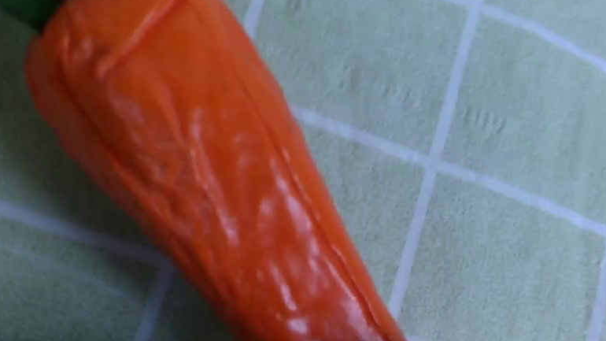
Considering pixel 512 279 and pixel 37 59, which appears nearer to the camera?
pixel 37 59

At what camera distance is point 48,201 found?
13.5 cm

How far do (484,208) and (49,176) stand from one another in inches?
3.72

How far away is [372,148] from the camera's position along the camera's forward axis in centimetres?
16.0

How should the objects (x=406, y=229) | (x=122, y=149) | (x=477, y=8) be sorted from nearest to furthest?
(x=122, y=149), (x=406, y=229), (x=477, y=8)

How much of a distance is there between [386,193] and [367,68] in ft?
0.10

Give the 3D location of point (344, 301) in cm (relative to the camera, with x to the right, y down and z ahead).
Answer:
(0.7, 2.1, 11.4)

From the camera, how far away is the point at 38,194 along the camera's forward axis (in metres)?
0.14

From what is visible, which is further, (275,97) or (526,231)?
(526,231)

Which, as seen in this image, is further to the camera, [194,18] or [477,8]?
[477,8]

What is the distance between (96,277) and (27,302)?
1.3 cm

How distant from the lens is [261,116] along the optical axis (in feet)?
0.38

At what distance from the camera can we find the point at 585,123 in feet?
0.59

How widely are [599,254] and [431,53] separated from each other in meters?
0.06

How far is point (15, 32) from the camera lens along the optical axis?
0.14 meters

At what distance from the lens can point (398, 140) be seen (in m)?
0.16

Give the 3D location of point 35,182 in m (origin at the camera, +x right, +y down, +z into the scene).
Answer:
(-0.051, 0.002, 0.135)

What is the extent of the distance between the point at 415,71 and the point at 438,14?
0.054 ft

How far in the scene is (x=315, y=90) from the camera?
0.523 feet

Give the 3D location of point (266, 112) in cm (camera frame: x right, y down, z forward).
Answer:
(-0.6, -0.9, 11.6)

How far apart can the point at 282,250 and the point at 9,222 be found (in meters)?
0.06

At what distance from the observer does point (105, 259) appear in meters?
0.14

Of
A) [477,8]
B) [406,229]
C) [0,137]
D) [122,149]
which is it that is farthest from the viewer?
[477,8]
